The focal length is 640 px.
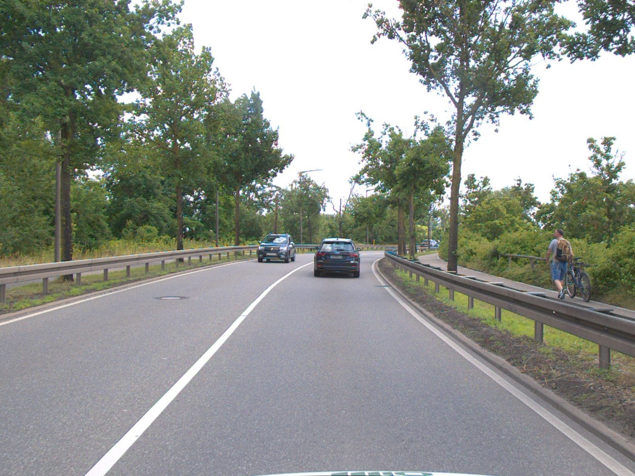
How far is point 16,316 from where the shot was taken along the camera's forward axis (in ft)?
38.6

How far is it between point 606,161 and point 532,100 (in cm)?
686

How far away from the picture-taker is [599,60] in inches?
263

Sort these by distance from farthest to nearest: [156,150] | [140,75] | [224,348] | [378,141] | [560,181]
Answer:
[378,141] → [156,150] → [560,181] → [140,75] → [224,348]

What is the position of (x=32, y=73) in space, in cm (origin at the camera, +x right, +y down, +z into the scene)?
(-709, -391, 1630)

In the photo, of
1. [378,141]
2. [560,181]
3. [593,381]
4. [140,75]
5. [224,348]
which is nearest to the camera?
[593,381]

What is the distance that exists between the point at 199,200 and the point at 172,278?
4782 centimetres

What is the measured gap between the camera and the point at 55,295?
1518cm

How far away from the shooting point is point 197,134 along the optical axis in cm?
2960

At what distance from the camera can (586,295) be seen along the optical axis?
14.8m

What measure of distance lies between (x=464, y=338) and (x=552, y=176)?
53.9 ft

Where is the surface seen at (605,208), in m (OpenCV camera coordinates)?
(10.71, -1.05, 23.34)

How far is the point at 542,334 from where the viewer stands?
8.70 meters

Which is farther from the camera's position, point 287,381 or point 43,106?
point 43,106

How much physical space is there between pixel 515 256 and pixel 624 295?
9.79 metres

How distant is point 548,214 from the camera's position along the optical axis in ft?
119

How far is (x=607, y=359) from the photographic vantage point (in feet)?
25.2

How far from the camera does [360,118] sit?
138ft

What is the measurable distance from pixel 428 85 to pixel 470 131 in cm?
240

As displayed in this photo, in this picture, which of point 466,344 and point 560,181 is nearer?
point 466,344

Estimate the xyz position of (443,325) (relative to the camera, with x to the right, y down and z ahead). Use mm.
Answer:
(2224, 1461, 11198)

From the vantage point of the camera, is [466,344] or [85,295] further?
[85,295]

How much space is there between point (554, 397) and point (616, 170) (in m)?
19.1
